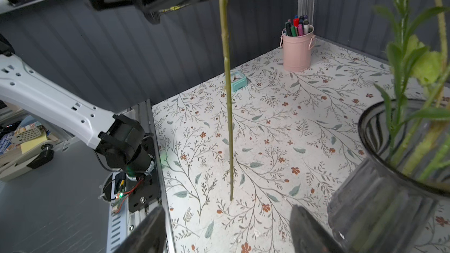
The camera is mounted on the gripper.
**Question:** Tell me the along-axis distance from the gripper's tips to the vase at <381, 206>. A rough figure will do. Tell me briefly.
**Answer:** The vase at <381, 206> is 7 cm ahead.

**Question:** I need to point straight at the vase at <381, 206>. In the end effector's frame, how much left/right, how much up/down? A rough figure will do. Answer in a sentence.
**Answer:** The gripper should go 17 cm to the right and 9 cm down.

